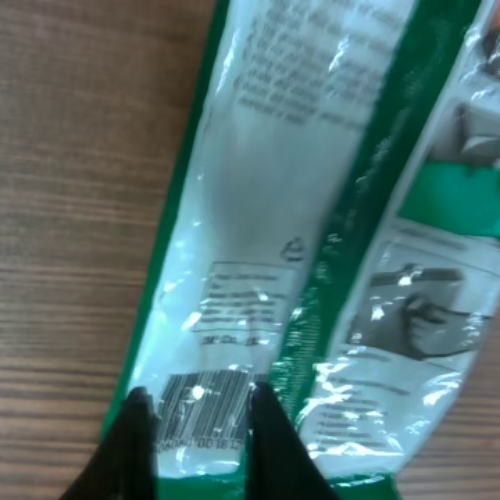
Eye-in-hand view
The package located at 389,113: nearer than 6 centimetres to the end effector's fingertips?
no

